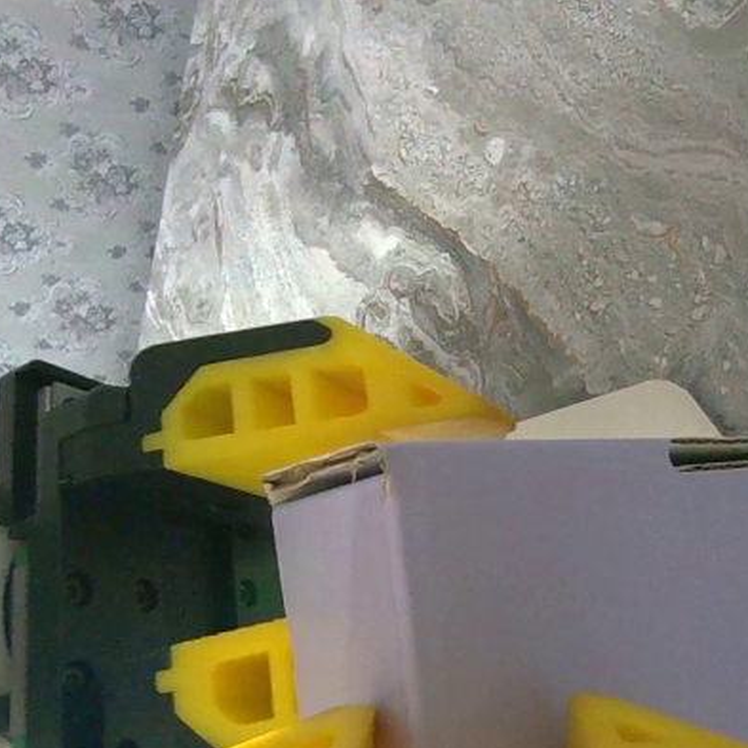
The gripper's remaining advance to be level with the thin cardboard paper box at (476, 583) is 6 millimetres.
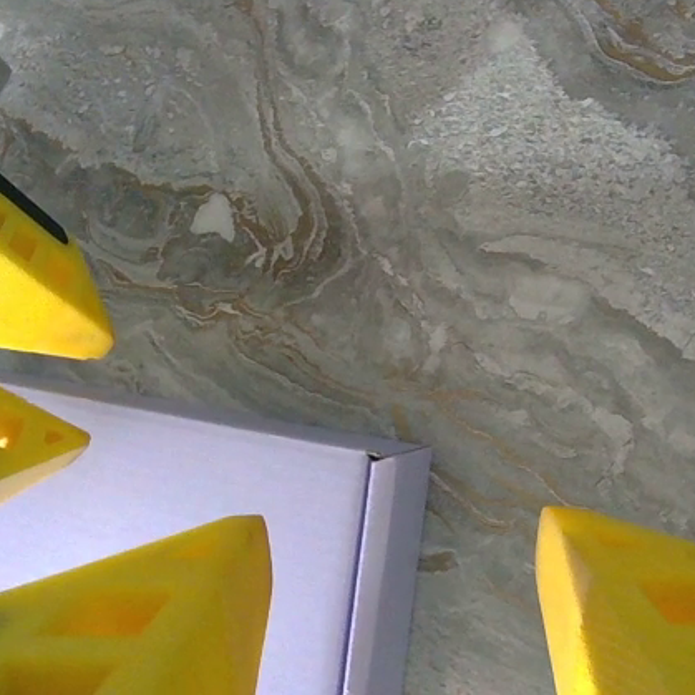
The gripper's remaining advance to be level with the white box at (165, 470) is 87 millimetres.
